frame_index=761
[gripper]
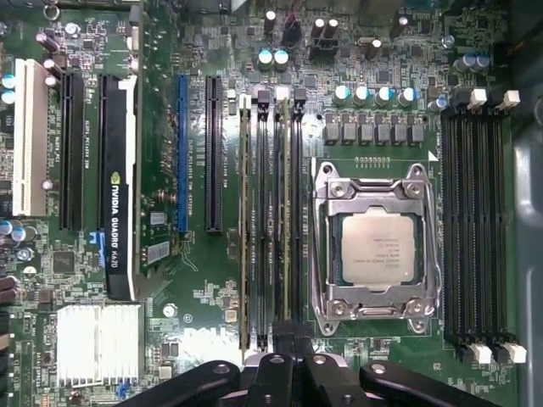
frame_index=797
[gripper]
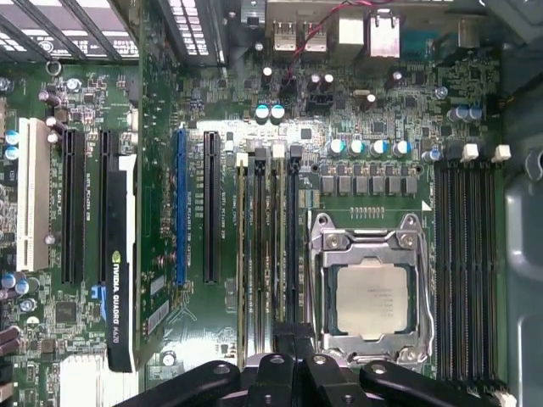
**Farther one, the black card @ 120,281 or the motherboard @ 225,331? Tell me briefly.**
The motherboard, I'd say.

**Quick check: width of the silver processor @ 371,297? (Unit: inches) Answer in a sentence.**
That'd be about 1.7 inches.

